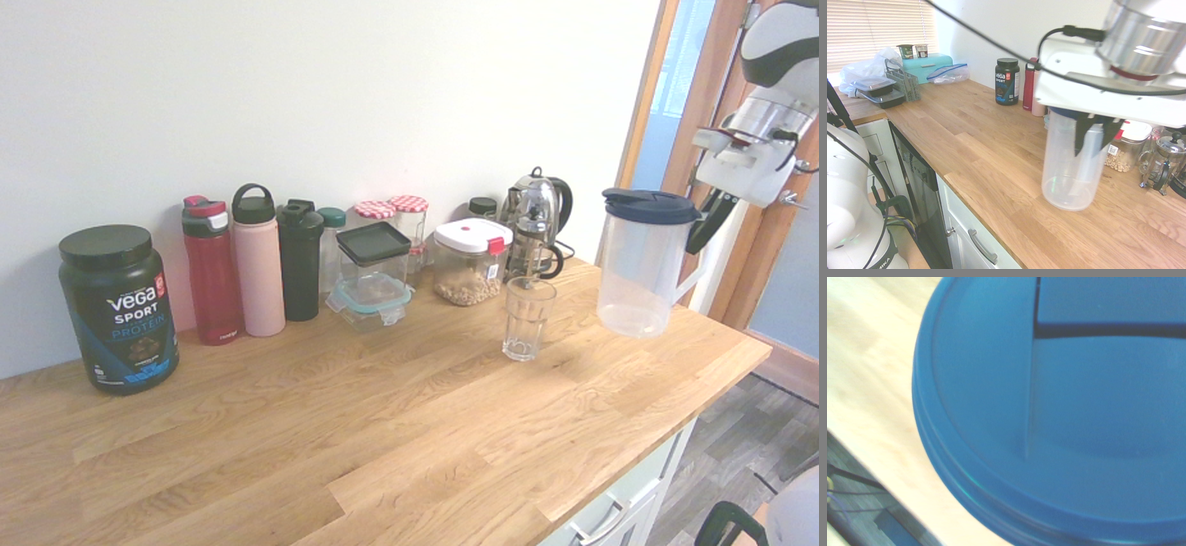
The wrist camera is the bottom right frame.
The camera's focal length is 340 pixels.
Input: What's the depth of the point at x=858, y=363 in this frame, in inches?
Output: 19.2in
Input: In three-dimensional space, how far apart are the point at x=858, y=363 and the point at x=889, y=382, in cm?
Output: 5.9cm
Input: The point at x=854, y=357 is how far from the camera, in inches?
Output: 19.3in
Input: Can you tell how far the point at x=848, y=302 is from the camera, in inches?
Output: 20.5in
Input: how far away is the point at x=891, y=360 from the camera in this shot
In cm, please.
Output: 48.0cm
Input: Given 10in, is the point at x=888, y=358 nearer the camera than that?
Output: no
